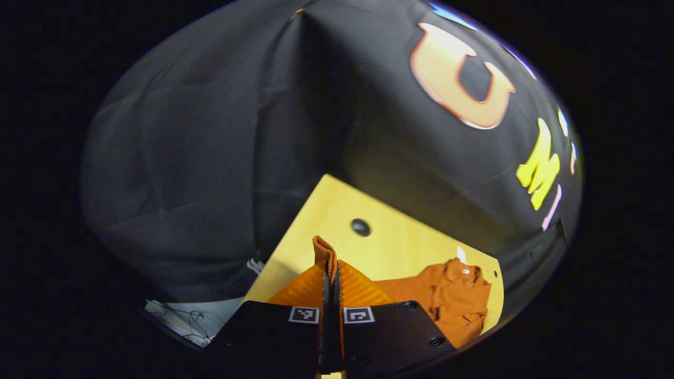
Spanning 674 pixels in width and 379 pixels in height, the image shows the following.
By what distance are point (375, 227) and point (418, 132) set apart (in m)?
0.265

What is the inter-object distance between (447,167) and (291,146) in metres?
0.407

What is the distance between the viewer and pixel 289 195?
527 mm

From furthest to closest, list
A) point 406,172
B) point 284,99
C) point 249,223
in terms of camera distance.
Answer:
point 249,223 > point 406,172 > point 284,99

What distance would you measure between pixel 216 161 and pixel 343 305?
15.52 inches

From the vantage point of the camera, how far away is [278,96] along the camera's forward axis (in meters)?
0.308

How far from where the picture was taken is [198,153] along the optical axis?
26.5cm

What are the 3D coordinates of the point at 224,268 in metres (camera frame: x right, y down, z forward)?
(-0.466, 0.359, 0.523)

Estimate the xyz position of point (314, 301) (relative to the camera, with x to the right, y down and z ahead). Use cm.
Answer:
(-1.3, 7.2, 7.9)

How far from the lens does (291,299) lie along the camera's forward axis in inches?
3.16

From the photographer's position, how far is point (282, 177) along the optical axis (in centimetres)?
48.5

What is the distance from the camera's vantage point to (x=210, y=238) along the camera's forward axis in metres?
0.420

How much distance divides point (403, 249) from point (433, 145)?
0.284 m

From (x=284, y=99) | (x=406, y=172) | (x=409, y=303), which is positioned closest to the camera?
(x=409, y=303)

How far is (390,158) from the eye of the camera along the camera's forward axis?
385 millimetres

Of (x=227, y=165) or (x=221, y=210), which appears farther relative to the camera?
(x=221, y=210)

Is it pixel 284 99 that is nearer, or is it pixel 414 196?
pixel 284 99

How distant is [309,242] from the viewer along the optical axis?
0.281 meters

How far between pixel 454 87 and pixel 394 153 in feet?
0.795

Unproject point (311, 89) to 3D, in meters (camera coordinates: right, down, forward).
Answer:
(-0.053, -0.265, 0.311)

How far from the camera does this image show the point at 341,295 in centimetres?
8.6

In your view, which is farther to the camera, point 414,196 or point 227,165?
point 414,196

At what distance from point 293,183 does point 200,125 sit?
1.097ft
